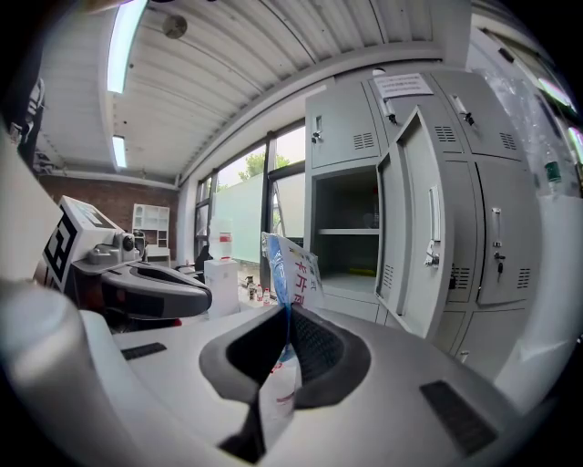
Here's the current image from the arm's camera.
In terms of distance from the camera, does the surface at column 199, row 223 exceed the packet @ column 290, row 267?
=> yes
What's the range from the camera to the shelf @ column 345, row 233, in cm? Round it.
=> 49 centimeters
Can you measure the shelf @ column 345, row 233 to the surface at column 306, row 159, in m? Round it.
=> 0.34 meters
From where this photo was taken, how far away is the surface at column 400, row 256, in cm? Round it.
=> 26 centimeters
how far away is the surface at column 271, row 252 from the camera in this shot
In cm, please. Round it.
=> 13 centimeters
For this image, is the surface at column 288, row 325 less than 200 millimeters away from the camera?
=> yes
